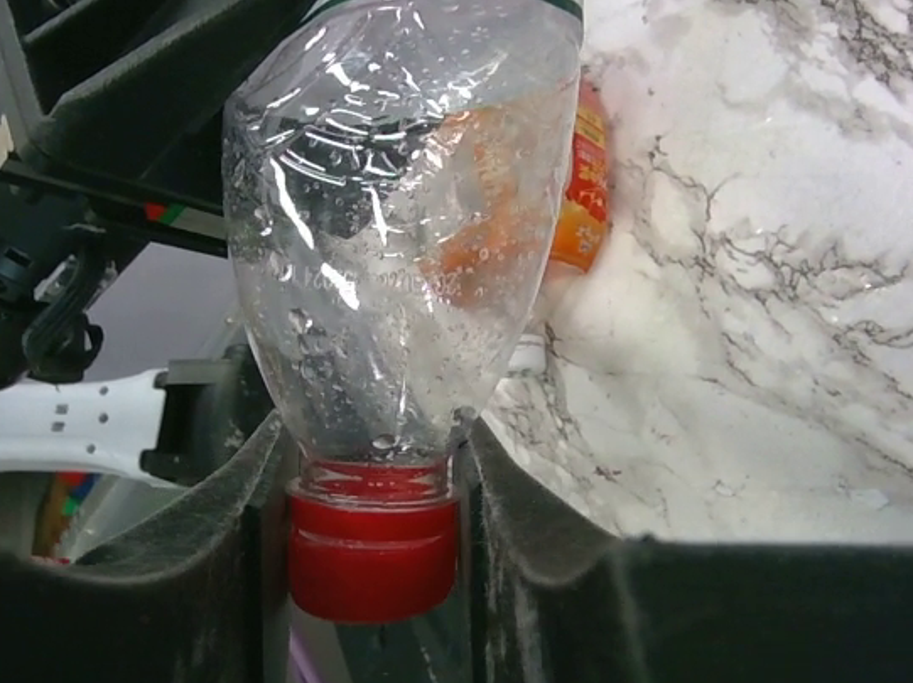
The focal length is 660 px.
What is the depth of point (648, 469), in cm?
31.5
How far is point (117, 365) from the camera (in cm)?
66.8
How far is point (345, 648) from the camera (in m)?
0.428
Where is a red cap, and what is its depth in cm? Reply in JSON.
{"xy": [378, 565], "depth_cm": 10.4}
